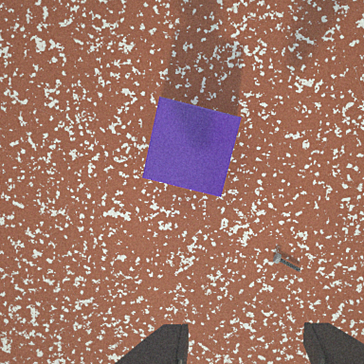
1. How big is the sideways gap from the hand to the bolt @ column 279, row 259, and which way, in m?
right 0.033 meters
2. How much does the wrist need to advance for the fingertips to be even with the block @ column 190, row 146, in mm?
approximately 65 millimeters
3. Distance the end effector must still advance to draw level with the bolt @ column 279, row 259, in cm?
approximately 9.8 centimeters
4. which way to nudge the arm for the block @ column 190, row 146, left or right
left
